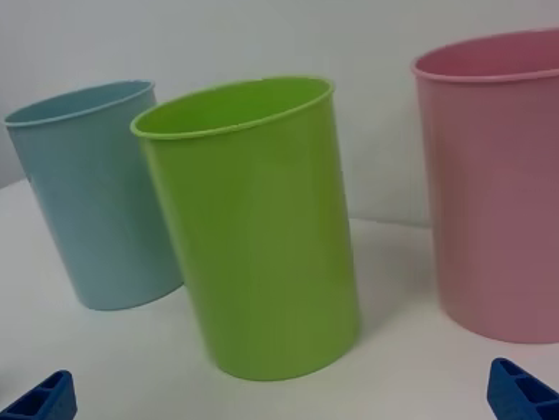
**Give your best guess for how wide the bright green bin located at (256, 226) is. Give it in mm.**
139 mm.

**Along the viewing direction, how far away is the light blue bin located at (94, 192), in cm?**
55.7 cm.

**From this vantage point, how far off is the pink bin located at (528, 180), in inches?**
14.5 in.

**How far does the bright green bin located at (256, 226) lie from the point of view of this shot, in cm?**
40.2 cm.

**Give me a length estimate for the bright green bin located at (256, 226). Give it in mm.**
262 mm.

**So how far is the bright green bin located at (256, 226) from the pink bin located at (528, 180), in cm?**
18.5 cm.

